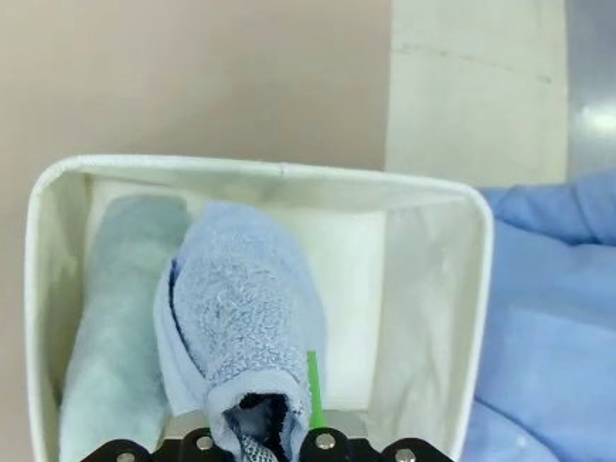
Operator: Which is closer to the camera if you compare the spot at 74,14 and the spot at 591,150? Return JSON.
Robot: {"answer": "spot at 74,14"}
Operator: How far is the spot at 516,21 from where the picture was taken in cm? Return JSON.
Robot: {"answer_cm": 148}
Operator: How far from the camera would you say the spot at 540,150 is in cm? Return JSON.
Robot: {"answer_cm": 154}
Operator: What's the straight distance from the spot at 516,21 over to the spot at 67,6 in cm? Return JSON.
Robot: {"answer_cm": 150}
